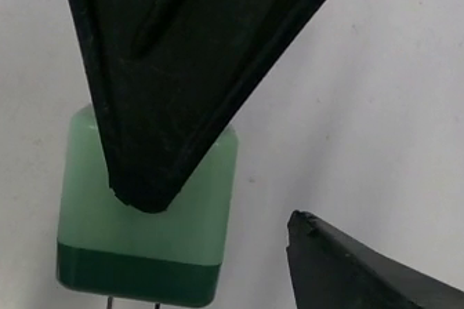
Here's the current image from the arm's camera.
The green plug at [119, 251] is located 2.0 cm from the end effector's fingertips.
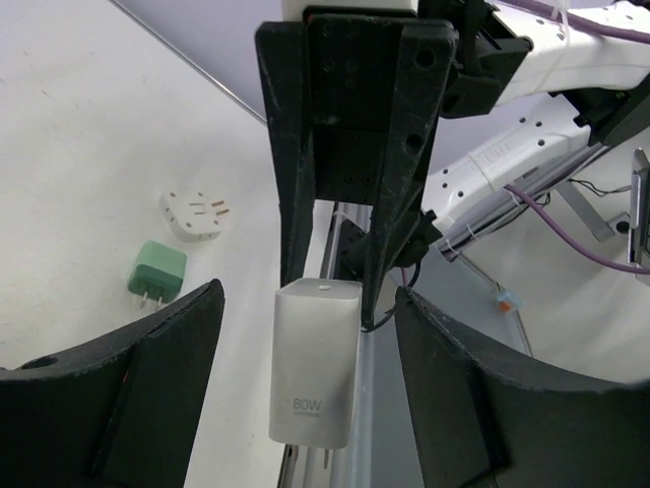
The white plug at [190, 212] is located 31.3 cm from the end effector's fingertips.
